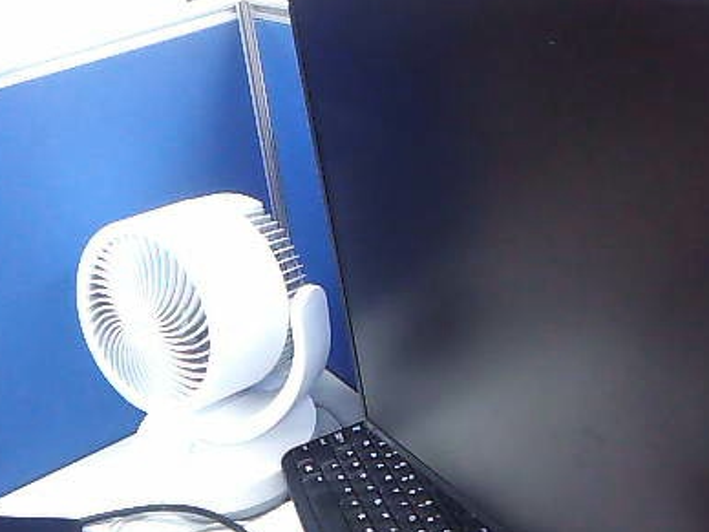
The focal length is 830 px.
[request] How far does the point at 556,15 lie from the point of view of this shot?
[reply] 33.6 centimetres
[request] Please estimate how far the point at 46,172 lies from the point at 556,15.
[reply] 62.7 centimetres
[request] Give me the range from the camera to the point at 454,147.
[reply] 42.6 centimetres
